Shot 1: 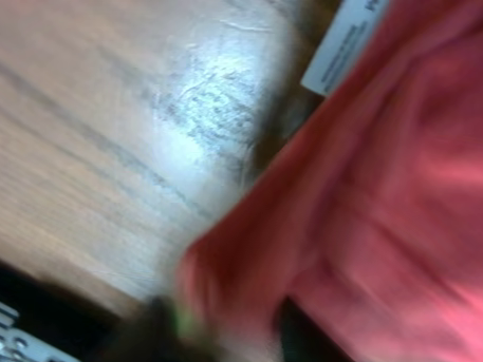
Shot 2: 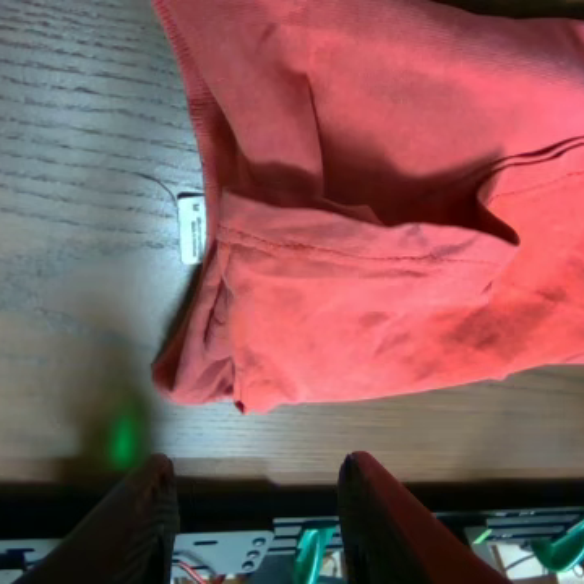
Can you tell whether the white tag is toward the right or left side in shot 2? left
